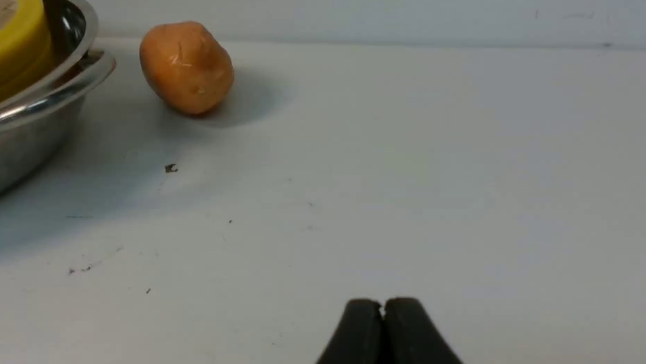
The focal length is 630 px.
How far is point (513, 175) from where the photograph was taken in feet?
1.31

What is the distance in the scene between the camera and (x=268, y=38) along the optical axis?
0.59m

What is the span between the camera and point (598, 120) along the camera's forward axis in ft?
1.47

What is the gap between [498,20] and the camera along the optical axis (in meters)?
0.55

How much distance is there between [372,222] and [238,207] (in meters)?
0.08

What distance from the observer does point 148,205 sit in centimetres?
39.3

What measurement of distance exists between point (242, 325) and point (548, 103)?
11.60 inches

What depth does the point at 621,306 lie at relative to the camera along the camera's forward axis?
12.03 inches

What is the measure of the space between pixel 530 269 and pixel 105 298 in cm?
22.0

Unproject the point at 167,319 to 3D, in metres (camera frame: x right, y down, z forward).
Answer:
(-0.076, 0.067, 0.316)

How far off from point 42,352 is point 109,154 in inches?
6.64

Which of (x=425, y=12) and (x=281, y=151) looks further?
(x=425, y=12)

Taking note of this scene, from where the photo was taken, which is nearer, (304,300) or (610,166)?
(304,300)

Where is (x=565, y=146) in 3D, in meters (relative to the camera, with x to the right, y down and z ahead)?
(0.165, -0.024, 0.423)

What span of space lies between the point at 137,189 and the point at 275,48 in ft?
0.73

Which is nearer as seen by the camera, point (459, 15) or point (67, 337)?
point (67, 337)

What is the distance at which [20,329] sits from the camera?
1.044 feet

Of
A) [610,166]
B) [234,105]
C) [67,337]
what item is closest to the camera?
[67,337]

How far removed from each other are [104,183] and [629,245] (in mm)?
318

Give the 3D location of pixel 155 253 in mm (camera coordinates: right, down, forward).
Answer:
(-92, 40, 356)

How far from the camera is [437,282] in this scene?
0.33 meters

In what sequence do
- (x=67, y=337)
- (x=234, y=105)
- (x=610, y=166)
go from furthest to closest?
(x=234, y=105) → (x=610, y=166) → (x=67, y=337)

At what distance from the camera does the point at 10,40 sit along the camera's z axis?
1.241 ft
